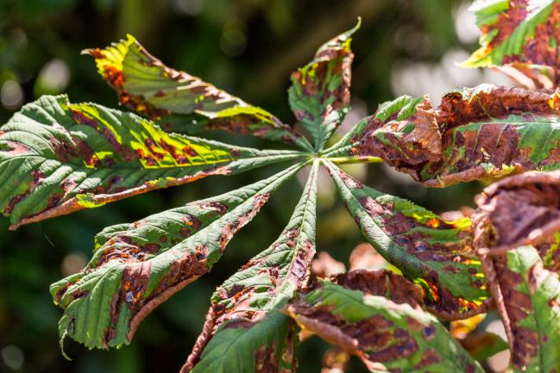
Query: how far away is the green stem at [354, 159] from the green leaflet at [152, 264]
Options: 127 millimeters | 18 millimeters | 34 millimeters | 66 millimeters
Result: 127 millimeters
Query: Estimate the distance from the camera to the green stem.
Options: 266 millimeters | 563 millimeters | 126 millimeters
Result: 563 millimeters
Query: From the viewpoint of this shot, is the green leaflet at [152, 264] under 800 millimeters away?
Options: Yes | No
Result: Yes
Query: Is the surface at [235, 208] further away from the camera than the surface at [519, 289]?
Options: Yes | No
Result: Yes
